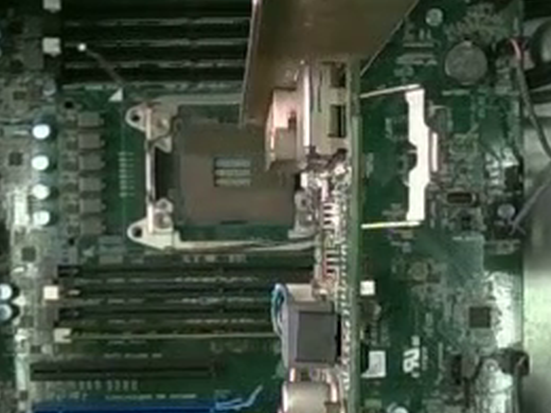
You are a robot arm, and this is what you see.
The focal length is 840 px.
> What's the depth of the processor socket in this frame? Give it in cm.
41.2
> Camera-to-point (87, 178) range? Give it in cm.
40.7
